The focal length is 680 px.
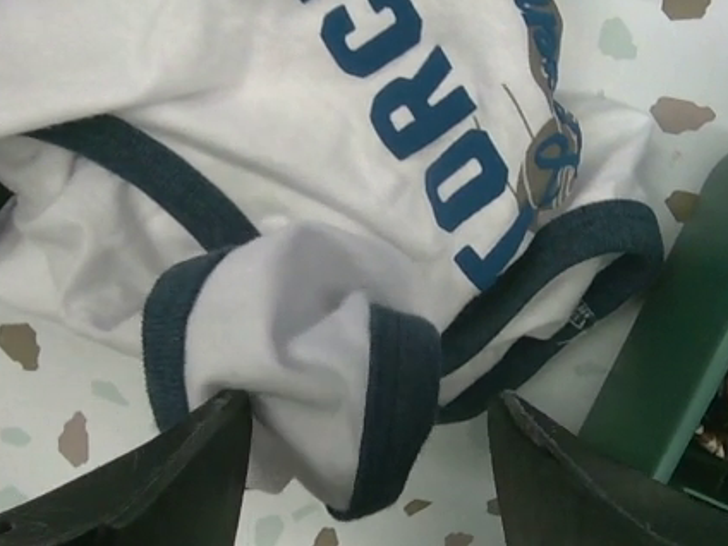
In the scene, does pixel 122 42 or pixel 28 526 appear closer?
pixel 28 526

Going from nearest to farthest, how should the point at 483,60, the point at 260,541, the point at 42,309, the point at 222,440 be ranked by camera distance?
the point at 222,440 < the point at 483,60 < the point at 42,309 < the point at 260,541

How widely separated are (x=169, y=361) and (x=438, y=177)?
8.4 centimetres

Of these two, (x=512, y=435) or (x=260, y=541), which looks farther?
(x=260, y=541)

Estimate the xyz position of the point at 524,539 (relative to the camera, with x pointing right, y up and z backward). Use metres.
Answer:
(0.027, -0.045, -0.111)

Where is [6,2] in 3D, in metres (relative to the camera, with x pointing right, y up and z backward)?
(-0.095, 0.071, -0.184)

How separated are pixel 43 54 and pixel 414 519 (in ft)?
0.62

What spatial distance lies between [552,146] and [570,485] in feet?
0.38

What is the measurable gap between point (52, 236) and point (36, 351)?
6.4 cm

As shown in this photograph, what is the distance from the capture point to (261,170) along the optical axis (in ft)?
0.65

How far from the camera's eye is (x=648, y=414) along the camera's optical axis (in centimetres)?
17.4

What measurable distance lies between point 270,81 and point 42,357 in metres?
0.14

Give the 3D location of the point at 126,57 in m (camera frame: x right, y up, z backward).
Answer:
(-0.064, 0.058, -0.186)

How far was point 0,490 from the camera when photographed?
0.25m

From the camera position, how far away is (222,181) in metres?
0.20

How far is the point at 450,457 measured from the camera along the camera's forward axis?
239 mm

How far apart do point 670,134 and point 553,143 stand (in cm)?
7.2

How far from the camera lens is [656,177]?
0.23 meters

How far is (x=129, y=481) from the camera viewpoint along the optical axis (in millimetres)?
90

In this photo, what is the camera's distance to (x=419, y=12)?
0.580ft

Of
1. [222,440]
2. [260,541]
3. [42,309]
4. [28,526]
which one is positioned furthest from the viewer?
[260,541]

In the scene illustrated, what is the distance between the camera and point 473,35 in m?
0.17

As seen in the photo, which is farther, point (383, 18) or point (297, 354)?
point (383, 18)
